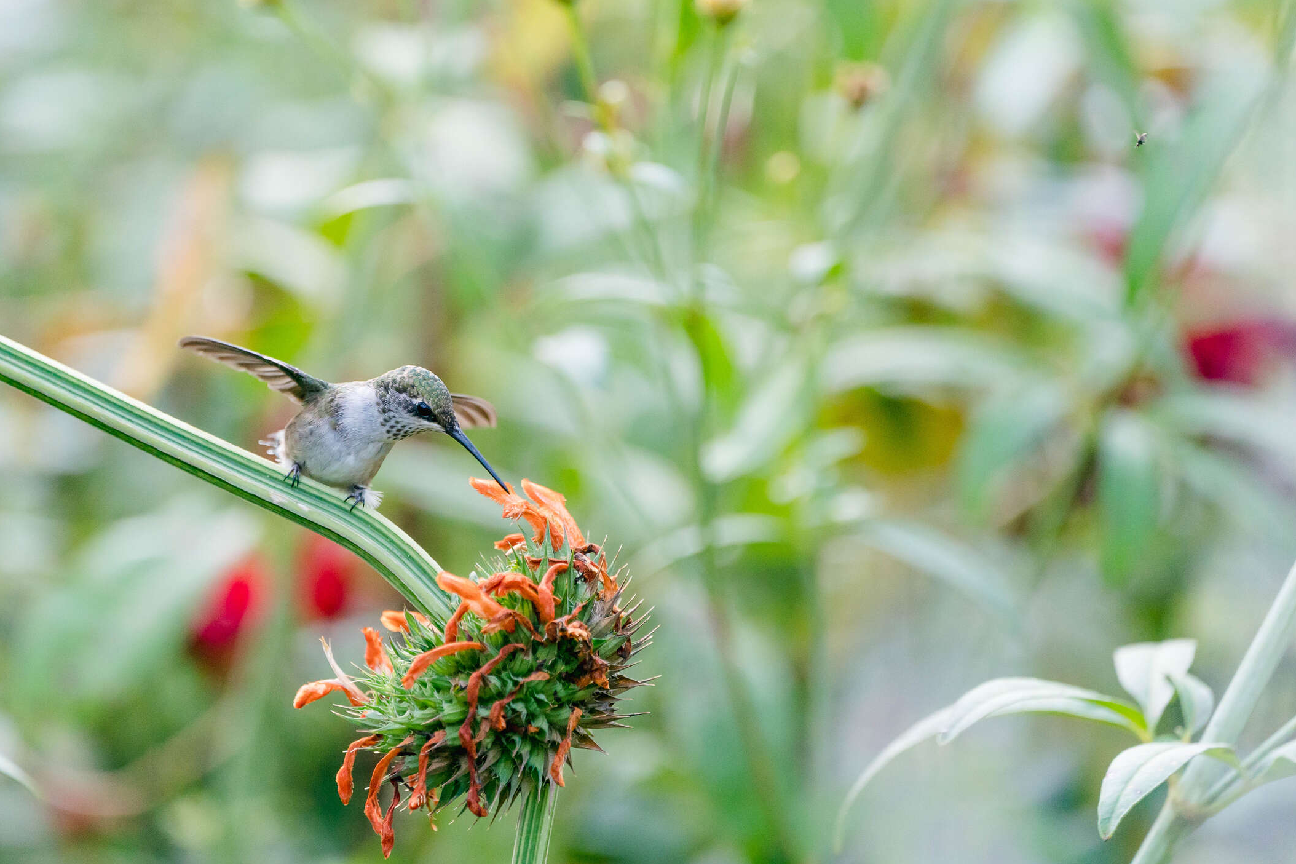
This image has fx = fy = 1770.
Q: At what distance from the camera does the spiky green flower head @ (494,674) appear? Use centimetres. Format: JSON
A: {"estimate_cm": 33.6}
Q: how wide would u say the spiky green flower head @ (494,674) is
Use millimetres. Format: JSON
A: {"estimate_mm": 67}
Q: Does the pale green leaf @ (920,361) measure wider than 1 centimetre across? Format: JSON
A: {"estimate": true}
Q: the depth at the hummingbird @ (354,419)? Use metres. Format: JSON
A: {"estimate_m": 0.377}
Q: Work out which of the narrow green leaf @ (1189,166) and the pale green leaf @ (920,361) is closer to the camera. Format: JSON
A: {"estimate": "narrow green leaf"}
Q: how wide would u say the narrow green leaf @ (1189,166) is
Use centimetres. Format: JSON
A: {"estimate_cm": 2.0}
